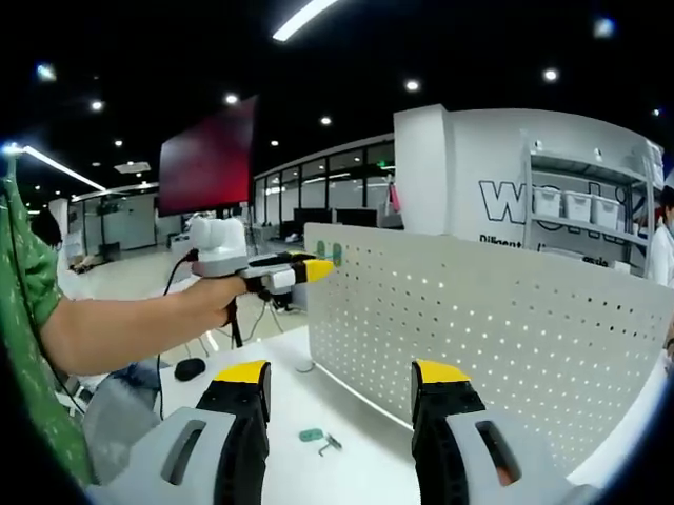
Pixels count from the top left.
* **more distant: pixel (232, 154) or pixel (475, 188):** Pixel (475, 188)
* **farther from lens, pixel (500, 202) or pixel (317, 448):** Pixel (500, 202)
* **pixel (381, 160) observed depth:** 3.6m
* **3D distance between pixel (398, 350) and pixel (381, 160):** 3.8m
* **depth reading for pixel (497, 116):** 1.7m
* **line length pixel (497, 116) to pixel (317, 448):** 3.1m
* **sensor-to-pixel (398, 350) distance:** 0.3m
